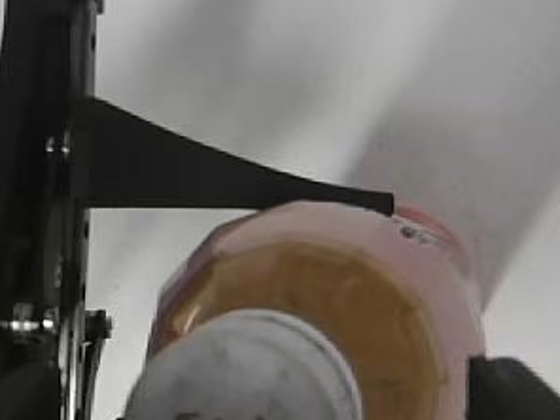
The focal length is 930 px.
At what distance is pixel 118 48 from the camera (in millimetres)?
363

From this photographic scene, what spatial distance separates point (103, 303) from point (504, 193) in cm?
15.7

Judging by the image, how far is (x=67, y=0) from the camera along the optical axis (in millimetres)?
226

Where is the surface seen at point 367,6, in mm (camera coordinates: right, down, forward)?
(32, -74, 343)

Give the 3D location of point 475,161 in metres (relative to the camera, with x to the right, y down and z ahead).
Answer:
(0.070, -0.017, 0.333)

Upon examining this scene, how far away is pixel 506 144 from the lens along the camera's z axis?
33.1cm

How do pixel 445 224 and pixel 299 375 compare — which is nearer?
pixel 299 375

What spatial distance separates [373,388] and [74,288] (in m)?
0.094

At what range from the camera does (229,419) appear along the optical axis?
0.116m

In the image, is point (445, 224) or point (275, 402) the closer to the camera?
point (275, 402)

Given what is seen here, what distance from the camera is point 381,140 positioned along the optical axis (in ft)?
1.120

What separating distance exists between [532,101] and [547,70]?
0.038ft

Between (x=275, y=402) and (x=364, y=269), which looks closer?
(x=275, y=402)

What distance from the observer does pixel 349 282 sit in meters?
0.162

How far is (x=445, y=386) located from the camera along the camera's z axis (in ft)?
0.544

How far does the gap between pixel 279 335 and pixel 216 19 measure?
250 mm

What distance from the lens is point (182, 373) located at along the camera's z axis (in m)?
0.119

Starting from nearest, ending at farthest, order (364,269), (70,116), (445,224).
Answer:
(364,269) → (70,116) → (445,224)

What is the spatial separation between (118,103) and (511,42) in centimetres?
14.9

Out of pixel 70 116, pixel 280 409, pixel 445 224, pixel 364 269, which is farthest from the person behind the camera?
pixel 445 224

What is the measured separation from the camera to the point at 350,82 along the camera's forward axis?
34.4 centimetres

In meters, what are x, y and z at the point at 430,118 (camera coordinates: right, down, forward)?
(0.054, -0.033, 0.337)
